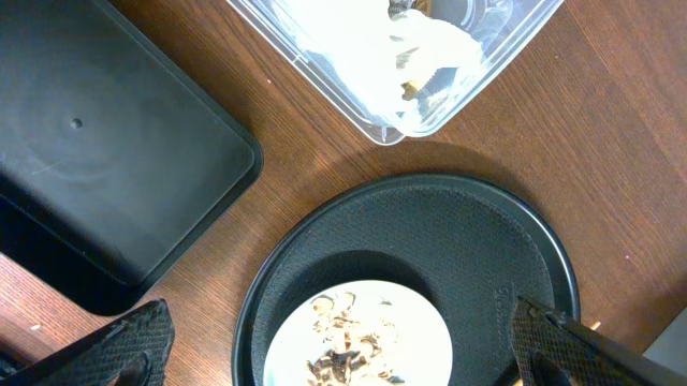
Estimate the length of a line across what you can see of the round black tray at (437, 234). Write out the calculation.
Real size: about 33.3 cm
Opposite edges: (254, 280), (573, 278)
Apparent size = sqrt((573 - 254)^2 + (280 - 278)^2) = 319 px
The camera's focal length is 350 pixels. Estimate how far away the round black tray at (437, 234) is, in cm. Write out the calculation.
Depth = focal length * real size / apparent size = 350 * 33.3 / 319 = 36.5 cm
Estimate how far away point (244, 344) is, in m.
0.33
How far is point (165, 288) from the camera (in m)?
0.31
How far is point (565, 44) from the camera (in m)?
0.35
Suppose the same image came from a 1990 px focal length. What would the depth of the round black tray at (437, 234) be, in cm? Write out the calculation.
Depth = focal length * real size / apparent size = 1990 * 33.3 / 319 = 207.7 cm
